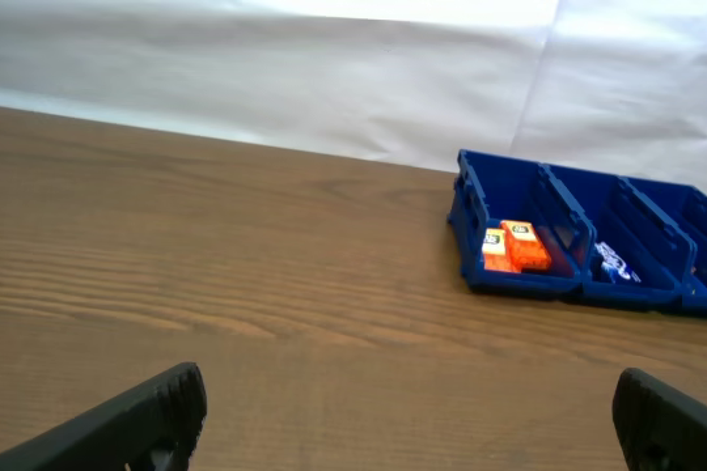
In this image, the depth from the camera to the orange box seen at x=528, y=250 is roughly 40.3 centimetres.
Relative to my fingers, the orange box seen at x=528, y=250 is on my right.
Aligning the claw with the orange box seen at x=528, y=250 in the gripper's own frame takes 10.3 centimetres right and 11.8 centimetres down.
